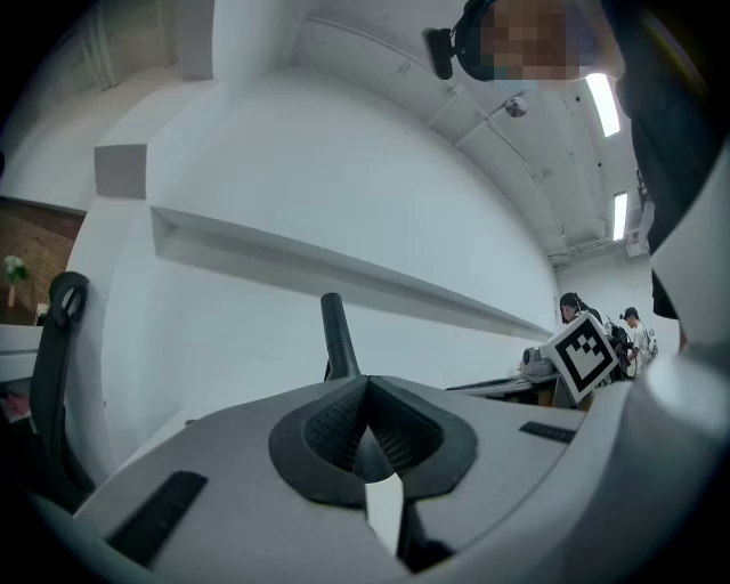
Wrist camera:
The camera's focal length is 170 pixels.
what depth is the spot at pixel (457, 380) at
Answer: Approximately 39.1 in.
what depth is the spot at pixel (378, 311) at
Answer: Approximately 32.6 in.
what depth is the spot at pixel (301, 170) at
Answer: Approximately 24.1 in.
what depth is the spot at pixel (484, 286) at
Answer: Approximately 39.7 in.
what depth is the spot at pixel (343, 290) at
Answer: Approximately 30.5 in.
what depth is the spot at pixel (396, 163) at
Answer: Approximately 34.1 in.
